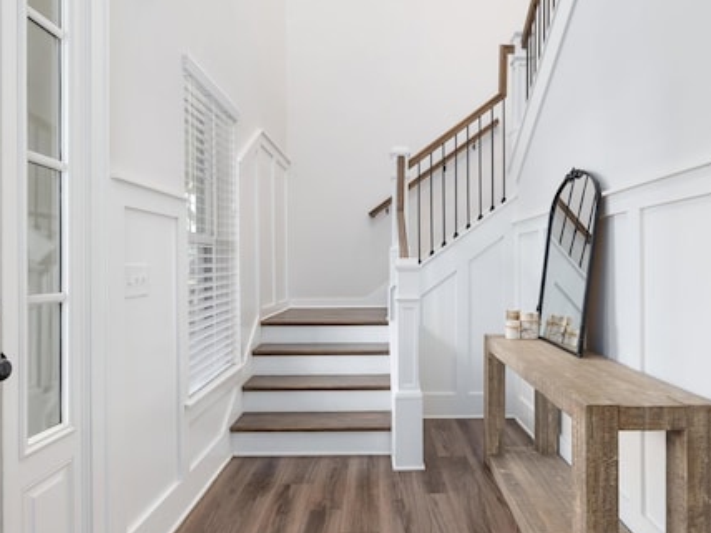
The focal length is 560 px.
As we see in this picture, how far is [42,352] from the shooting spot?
1.76 m

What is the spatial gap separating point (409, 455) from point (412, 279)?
1.01m

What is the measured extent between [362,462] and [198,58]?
8.00 ft

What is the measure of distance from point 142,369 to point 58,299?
59cm

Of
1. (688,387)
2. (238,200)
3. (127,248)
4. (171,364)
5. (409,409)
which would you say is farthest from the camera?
(238,200)

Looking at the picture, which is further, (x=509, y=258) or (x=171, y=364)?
(x=509, y=258)

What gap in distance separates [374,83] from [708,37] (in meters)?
4.17

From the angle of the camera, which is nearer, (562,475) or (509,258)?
(562,475)

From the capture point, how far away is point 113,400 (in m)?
2.05

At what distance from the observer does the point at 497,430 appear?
317 cm

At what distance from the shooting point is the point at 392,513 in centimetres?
264

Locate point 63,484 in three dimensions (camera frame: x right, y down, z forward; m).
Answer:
(-0.91, 0.68, 1.81)

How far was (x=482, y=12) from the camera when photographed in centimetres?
546

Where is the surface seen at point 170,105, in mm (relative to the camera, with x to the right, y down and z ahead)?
(-842, -738, 2632)

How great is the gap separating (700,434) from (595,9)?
1.95 metres

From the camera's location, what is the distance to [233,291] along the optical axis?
147 inches

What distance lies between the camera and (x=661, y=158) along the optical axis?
1928 millimetres

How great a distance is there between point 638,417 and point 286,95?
4791 millimetres

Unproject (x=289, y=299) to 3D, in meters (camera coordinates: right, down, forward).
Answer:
(-0.64, 0.33, 5.61)

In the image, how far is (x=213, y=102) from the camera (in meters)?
3.40

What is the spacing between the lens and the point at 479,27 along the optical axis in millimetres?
5471

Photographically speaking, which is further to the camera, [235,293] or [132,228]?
[235,293]

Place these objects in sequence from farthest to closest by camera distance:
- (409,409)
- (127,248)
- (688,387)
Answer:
(409,409)
(127,248)
(688,387)
